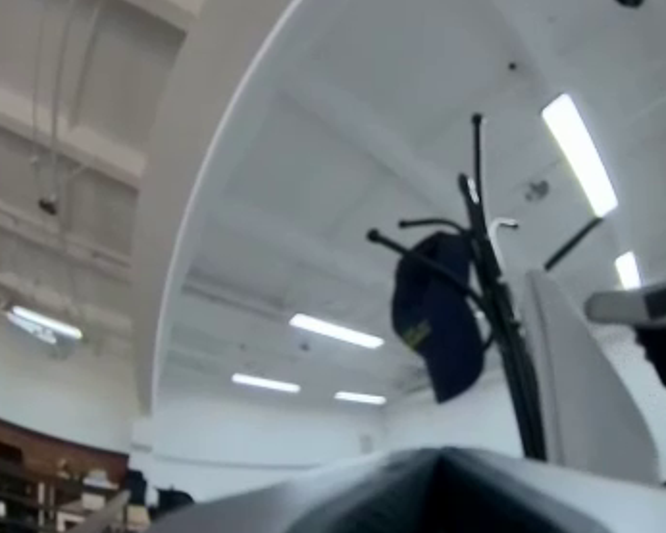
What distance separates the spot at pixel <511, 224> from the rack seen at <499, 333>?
35cm
